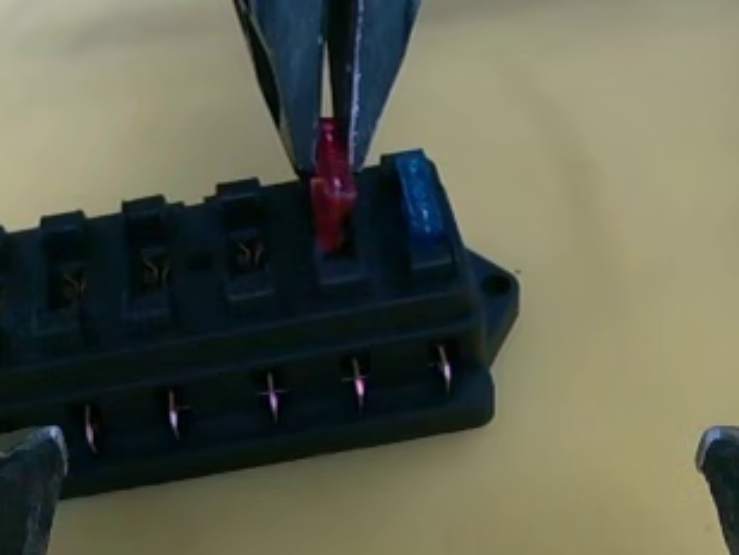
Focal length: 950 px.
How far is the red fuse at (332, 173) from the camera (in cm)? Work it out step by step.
Physical size ≈ 2.1 cm
Endpoints: (332, 118), (332, 252)
Size in the image = 252 - 118 = 134 px
Depth = focal length × physical size / size in the image = 950 × 2.1 / 134 = 14.9 cm
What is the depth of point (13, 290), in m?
0.163
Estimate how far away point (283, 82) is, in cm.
14.1
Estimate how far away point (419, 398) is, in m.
0.156
